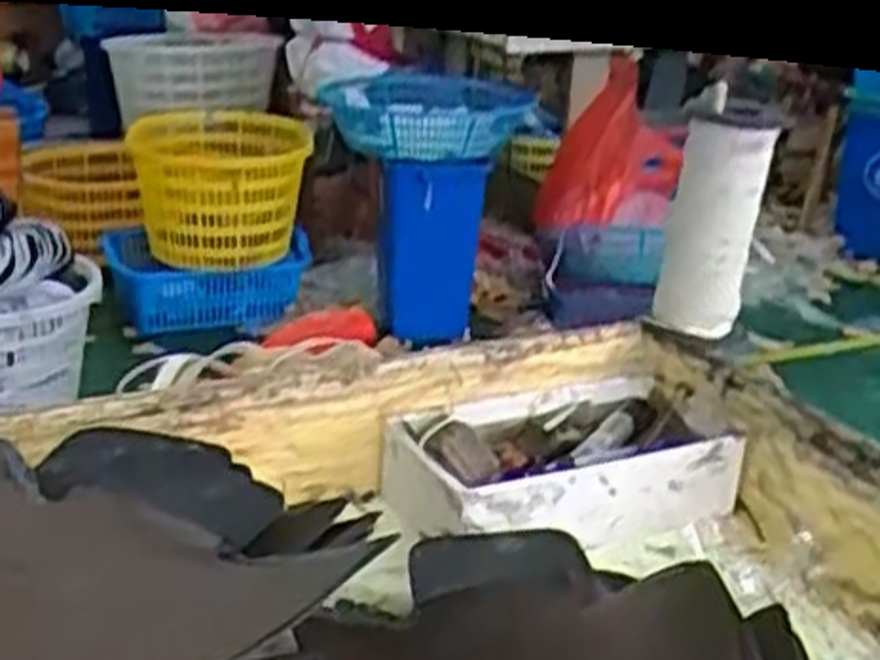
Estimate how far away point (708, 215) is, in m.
0.711
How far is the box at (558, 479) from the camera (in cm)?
69.9
